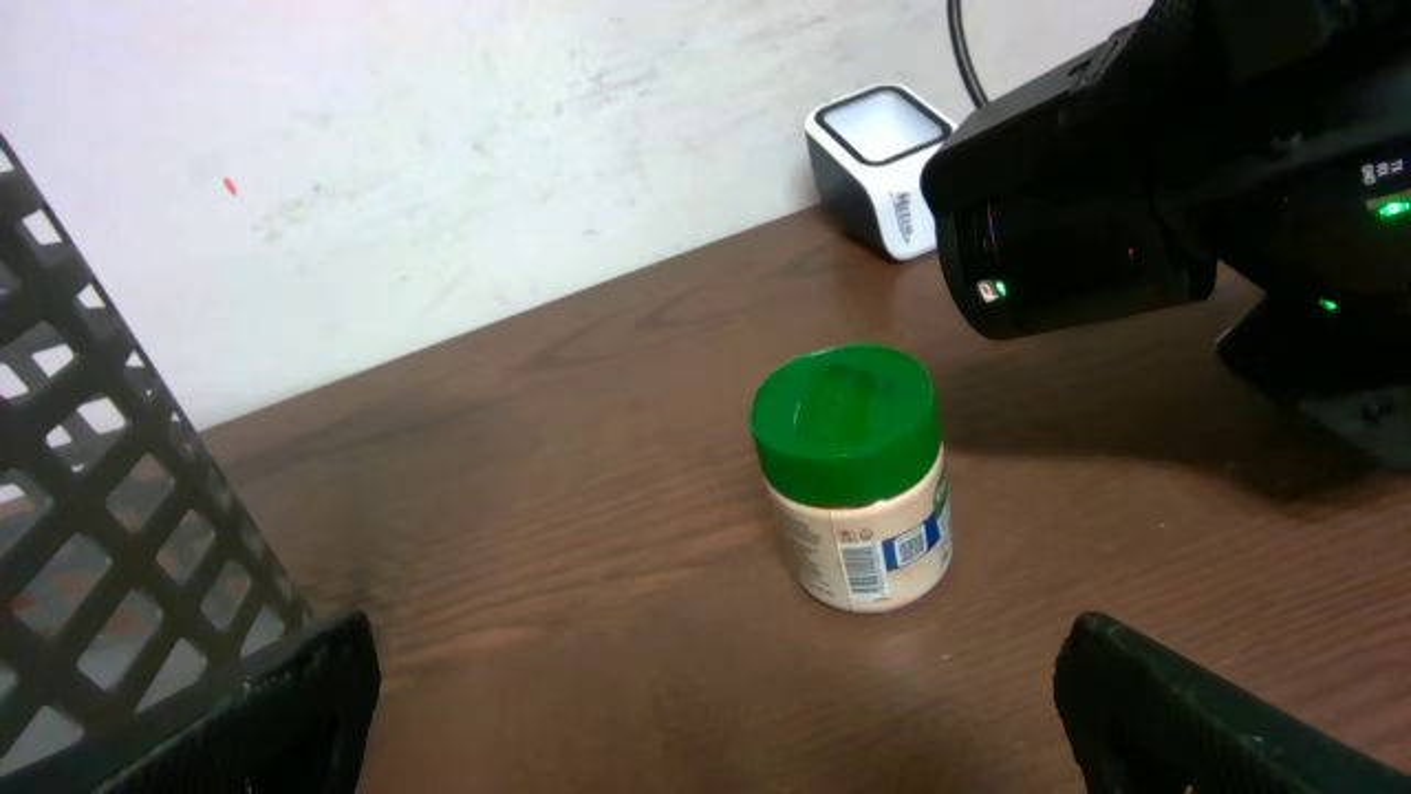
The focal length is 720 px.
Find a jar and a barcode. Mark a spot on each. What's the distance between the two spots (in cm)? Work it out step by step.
Jar: pixel (845, 417), depth ≈ 24.8 cm
Barcode: pixel (860, 554), depth ≈ 25.6 cm
Offset across the image ≈ 5.0 cm
Depth offset = 25.6 - 24.8 = 0.8 cm
Total distance = sqrt(offset across the image^2 + depth offset^2) = sqrt(5.0^2 + 0.8^2) = 5.1 cm
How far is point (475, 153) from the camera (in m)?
0.535
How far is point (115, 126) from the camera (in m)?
0.475
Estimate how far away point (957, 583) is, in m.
0.280
